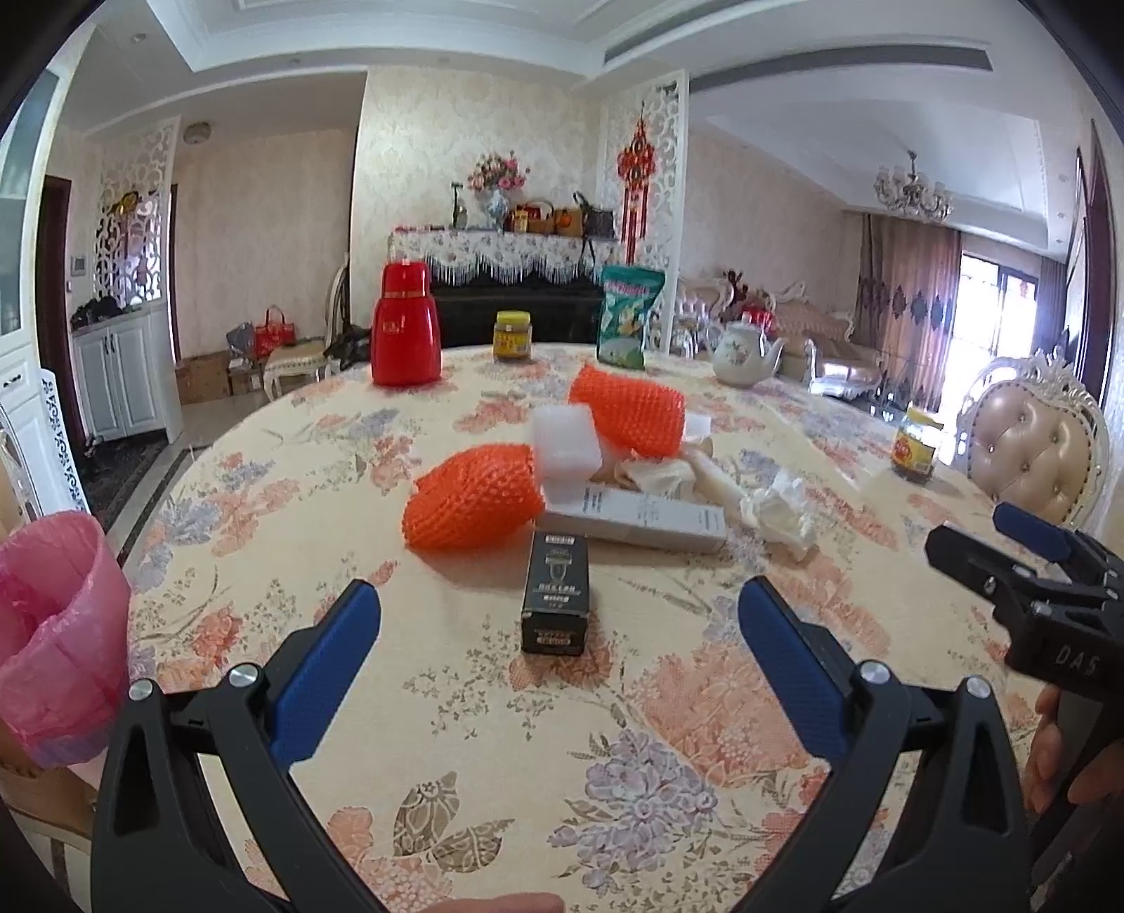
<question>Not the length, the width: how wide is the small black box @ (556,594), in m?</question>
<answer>~0.04 meters</answer>
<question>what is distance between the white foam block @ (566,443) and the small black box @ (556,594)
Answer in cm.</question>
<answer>~14 centimeters</answer>
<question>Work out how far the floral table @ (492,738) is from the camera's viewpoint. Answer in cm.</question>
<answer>~19 centimeters</answer>
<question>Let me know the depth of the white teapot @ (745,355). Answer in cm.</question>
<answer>~87 centimeters</answer>
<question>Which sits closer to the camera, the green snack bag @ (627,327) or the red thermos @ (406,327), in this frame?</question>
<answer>the red thermos</answer>
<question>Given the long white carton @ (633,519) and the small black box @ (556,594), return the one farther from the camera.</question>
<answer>the long white carton</answer>
